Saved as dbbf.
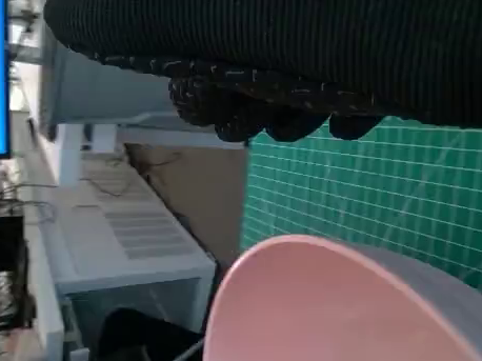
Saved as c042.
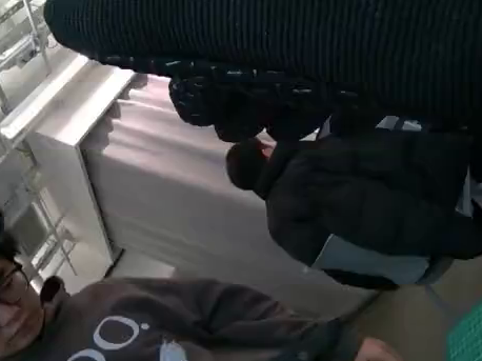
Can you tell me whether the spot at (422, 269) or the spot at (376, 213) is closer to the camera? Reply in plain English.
Going with the spot at (376, 213).
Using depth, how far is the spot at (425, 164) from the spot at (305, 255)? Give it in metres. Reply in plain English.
Estimated: 0.50 m.
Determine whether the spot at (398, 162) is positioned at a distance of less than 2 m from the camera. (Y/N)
Y
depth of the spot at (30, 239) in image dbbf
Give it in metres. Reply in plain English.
Roughly 1.91 m from the viewpoint.
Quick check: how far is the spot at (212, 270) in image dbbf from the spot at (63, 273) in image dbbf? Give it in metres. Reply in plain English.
I'd say 0.70 m.
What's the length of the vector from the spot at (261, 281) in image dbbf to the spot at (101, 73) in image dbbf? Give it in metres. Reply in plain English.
Around 0.78 m, point to point.
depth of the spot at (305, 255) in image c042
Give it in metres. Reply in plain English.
Roughly 1.49 m from the viewpoint.
